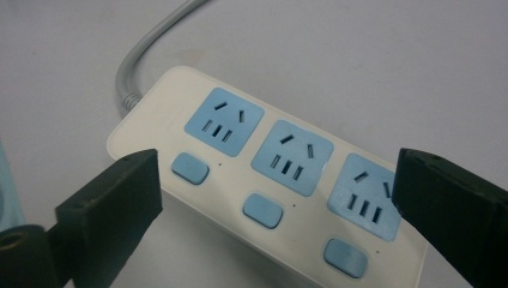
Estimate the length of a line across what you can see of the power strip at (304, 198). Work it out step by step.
Real size ≈ 16.2 cm
Edges: (134, 109), (421, 260)
Apparent size = √((421 − 134)² + (260 − 109)²) = 324 px
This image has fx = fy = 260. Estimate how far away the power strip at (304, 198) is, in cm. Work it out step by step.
Depth = focal length × real size / apparent size = 260 × 16.2 / 324 = 13.0 cm
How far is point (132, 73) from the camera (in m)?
0.193
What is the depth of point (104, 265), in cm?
6.5
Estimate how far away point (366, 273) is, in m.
0.113
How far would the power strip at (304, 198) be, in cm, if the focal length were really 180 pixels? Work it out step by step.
Depth = focal length × real size / apparent size = 180 × 16.2 / 324 = 9.0 cm
